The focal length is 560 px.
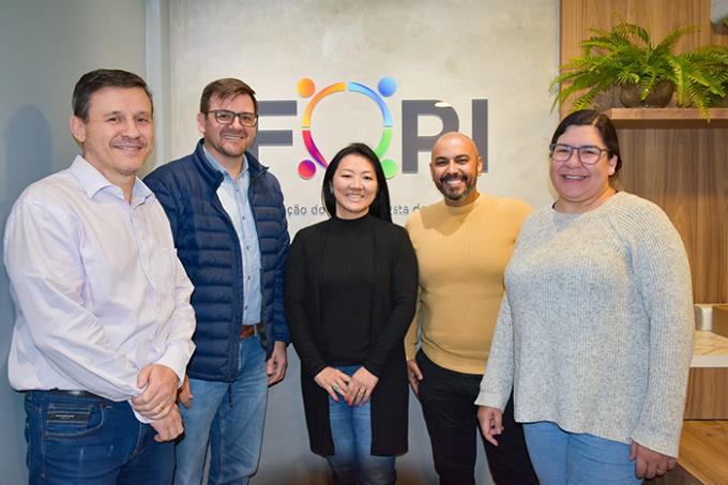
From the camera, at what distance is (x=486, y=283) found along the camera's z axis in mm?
2395

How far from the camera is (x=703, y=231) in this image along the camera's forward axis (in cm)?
326

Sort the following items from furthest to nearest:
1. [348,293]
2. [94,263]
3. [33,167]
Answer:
[348,293] → [33,167] → [94,263]

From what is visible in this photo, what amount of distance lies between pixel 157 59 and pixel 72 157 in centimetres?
113

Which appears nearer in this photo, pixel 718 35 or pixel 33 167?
pixel 33 167

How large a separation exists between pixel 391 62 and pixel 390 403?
76.2 inches

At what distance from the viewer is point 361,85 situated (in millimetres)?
3279

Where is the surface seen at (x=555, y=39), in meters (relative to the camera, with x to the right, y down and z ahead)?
(1.10, -1.17, 3.26)

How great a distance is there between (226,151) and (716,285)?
284 centimetres

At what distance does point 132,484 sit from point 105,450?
9.8 inches

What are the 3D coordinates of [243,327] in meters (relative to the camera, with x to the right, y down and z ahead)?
(-0.51, 0.36, 2.39)

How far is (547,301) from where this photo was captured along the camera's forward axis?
1.75m

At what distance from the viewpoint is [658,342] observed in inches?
62.8

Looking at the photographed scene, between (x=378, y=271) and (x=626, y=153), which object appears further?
(x=626, y=153)

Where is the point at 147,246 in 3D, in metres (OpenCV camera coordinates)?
(-0.69, 0.01, 1.79)

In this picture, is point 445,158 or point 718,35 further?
point 718,35

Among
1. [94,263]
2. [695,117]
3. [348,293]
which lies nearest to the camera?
[94,263]

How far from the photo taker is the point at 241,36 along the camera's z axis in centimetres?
327

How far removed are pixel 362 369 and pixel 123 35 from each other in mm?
2017

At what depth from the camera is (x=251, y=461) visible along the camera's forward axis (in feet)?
8.33

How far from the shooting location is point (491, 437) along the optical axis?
214 centimetres

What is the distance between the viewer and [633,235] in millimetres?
1645

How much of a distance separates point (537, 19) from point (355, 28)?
3.44 ft
